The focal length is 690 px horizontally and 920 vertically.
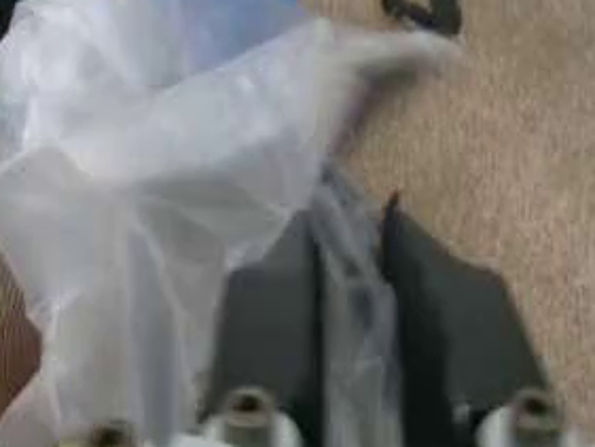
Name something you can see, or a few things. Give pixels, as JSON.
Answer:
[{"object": "garbage bag", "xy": [149, 151]}]

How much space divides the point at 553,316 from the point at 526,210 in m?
0.061

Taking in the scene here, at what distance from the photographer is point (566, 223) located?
494 millimetres

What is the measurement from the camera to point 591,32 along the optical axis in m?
0.536

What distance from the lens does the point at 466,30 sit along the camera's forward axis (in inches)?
21.12

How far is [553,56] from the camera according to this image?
531mm

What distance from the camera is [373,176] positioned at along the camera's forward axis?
0.504m

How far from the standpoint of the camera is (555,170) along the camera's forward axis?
0.505 m

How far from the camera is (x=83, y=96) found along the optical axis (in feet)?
0.664

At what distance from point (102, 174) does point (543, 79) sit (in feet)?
1.384

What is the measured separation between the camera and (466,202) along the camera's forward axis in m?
0.502

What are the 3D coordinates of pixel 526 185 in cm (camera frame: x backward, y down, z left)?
(-50.3, -2.0, -16.7)

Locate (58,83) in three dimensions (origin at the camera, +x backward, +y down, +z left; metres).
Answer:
(-0.204, -0.031, 0.070)
